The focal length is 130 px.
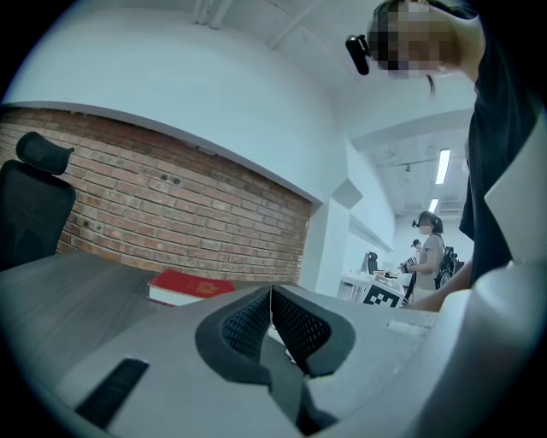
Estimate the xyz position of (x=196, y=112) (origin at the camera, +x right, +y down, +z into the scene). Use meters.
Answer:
(-0.419, -0.590, 0.529)

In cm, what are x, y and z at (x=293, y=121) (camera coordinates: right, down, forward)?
(17.6, -83.2, 93.1)

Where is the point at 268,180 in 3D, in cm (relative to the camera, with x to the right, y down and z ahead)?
(-2.9, -29.5, 95.8)

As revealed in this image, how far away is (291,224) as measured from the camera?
108.5 centimetres

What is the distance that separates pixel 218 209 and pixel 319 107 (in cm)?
159.5

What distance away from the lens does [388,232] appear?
2.804m

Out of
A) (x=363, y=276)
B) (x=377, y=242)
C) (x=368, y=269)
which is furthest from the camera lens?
(x=377, y=242)

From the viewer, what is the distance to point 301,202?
45.41 inches

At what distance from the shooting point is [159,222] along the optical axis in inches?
22.13

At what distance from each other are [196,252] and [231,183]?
1.552 feet

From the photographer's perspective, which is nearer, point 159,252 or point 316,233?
point 159,252

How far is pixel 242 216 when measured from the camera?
2.750 ft

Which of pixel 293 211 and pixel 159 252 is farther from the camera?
pixel 293 211

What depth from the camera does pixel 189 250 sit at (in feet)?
2.128

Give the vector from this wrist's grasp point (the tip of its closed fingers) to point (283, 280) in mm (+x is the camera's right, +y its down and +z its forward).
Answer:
(81, 450, 914)

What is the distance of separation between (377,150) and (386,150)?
196 millimetres

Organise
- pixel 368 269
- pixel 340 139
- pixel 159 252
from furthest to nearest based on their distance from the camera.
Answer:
pixel 368 269, pixel 340 139, pixel 159 252

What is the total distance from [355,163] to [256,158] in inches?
39.38

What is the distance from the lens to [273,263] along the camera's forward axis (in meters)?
0.967

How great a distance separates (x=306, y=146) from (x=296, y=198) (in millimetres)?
455

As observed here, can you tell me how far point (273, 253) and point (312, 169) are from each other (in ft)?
2.494

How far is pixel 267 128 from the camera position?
78.3 centimetres

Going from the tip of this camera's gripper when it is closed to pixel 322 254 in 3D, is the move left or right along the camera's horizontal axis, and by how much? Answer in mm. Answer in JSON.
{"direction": "right", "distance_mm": 404}

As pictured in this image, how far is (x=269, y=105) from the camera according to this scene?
799 mm

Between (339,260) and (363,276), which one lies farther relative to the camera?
(363,276)

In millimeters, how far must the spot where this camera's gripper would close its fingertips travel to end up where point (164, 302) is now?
422

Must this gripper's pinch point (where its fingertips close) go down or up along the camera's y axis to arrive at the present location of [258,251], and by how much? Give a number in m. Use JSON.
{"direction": "down", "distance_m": 0.168}
